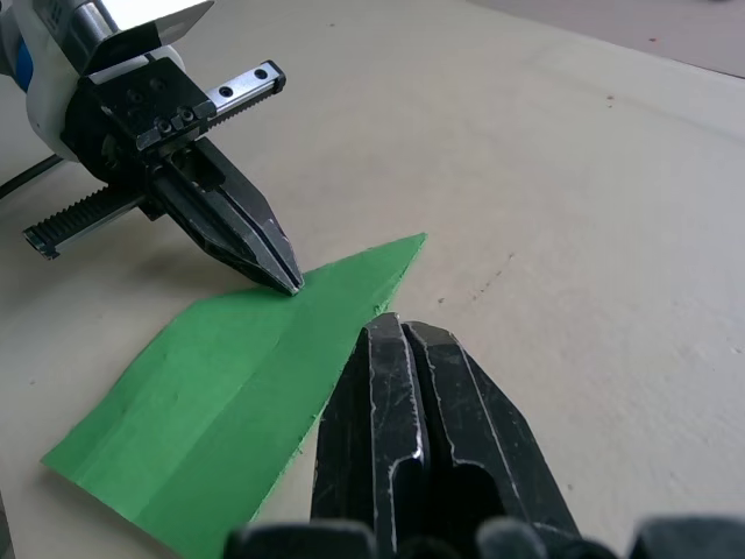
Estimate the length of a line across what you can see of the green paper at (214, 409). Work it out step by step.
True size ≈ 12.3 cm
Opposite edges: (123, 516), (343, 259)
Size in the image = √((343 − 123)² + (516 − 259)²) = 338 px
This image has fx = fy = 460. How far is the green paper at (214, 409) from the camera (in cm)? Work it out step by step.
Distance = focal length × true size ÷ size in the image = 460 × 12.3 ÷ 338 = 16.7 cm
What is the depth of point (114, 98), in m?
0.167
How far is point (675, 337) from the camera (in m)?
0.152
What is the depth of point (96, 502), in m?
0.153
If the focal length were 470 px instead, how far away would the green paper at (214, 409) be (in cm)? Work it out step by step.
Distance = focal length × true size ÷ size in the image = 470 × 12.3 ÷ 338 = 17.1 cm
